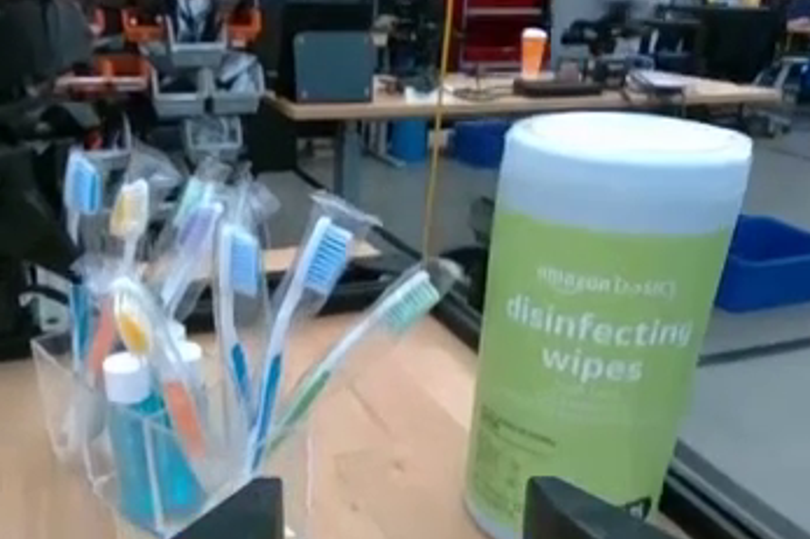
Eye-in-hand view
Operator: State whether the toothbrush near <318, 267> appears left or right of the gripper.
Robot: left
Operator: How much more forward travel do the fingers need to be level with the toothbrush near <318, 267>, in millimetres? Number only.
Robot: 217
